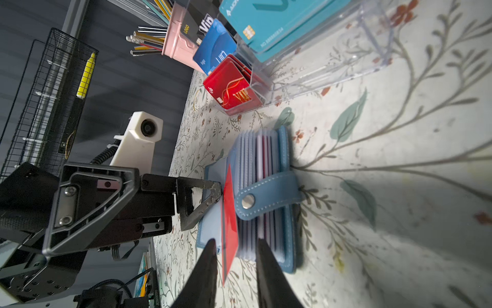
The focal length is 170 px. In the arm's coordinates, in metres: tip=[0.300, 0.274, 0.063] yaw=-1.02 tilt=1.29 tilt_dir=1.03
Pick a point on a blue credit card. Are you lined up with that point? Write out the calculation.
Blue credit card: pixel (217, 45)
Where the gripper would land if lowered straight down: (290, 250)
Offset right in the picture ≈ -0.006 m
Offset up in the picture ≈ 0.181 m
Picture right, in the arm's axes = (cos(yaw), sin(yaw)) = (cos(-1.02), sin(-1.02)) = (0.523, -0.852)
Picture up, in the arm's axes = (-sin(yaw), cos(yaw)) = (0.852, 0.523)
Move = offset right × picture right + offset up × picture up = -0.006 × (0.523, -0.852) + 0.181 × (0.852, 0.523) = (0.151, 0.100) m
Goal = tip + move = (0.300, 0.274) + (0.151, 0.100) = (0.451, 0.374) m
Length of the move = √(0.151² + 0.100²) = 0.181 m
Lined up (within 0.02 m)? 0.181 ≥ 0.02, so no
